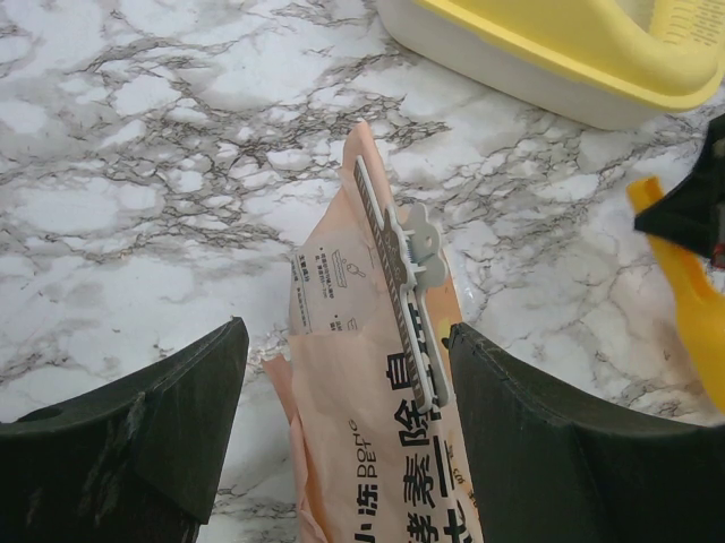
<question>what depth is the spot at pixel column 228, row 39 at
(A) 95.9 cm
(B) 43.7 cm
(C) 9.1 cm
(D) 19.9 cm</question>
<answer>B</answer>
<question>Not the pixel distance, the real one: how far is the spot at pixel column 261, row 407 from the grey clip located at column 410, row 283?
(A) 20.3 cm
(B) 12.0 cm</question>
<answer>A</answer>
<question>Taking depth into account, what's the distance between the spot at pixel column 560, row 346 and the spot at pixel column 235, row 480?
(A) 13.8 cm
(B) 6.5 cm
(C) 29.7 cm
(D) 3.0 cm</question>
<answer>C</answer>
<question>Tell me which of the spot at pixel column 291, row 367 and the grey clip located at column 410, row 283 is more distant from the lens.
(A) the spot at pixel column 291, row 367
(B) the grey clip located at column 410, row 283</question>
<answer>A</answer>
